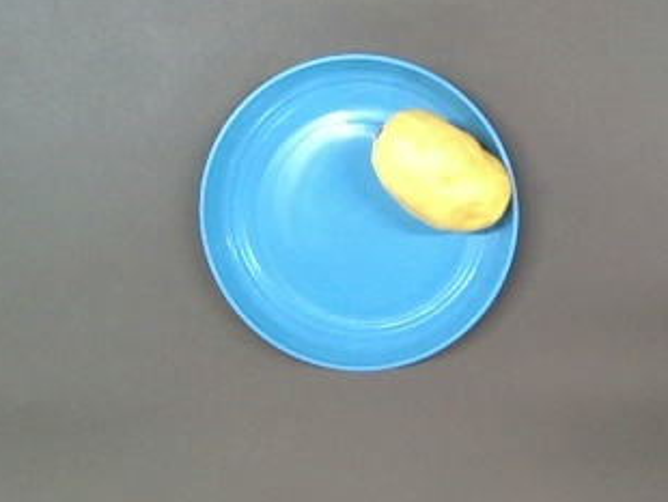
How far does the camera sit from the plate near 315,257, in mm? 552 millimetres.
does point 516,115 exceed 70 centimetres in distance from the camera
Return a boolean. False
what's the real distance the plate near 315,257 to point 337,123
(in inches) 3 inches.
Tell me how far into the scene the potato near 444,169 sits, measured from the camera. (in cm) 48 centimetres.
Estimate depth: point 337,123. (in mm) 538 millimetres.
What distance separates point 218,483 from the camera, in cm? 59 centimetres.
